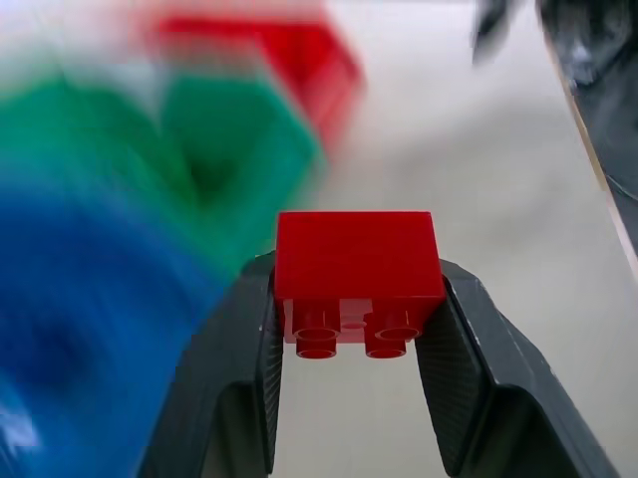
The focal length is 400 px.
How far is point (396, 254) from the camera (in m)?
0.079
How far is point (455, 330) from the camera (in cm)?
6.9
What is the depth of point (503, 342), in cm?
6.4
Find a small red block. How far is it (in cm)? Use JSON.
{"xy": [360, 279], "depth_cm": 7.7}
